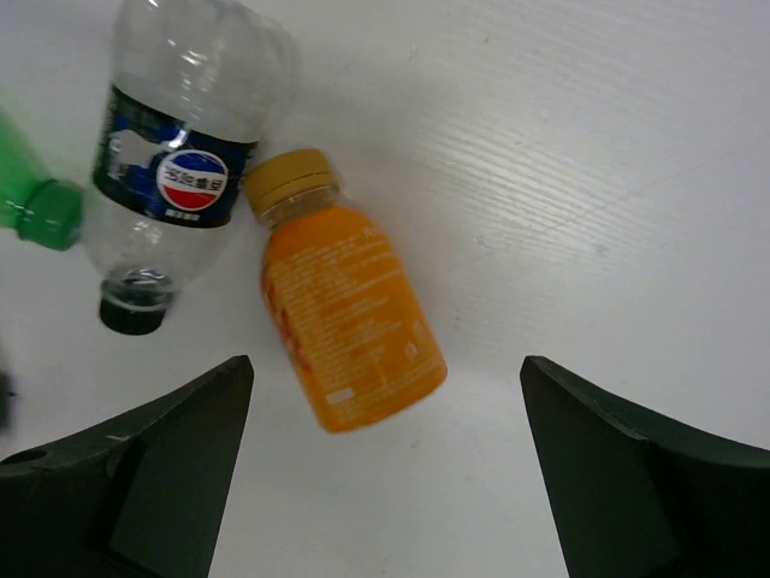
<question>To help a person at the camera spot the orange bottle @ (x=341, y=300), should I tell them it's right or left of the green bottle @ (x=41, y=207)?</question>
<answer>right</answer>
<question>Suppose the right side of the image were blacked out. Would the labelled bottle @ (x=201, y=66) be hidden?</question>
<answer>no</answer>
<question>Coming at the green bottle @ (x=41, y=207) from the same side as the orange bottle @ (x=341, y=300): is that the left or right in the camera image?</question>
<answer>right</answer>
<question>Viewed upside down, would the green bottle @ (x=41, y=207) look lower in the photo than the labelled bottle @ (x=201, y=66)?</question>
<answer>no</answer>
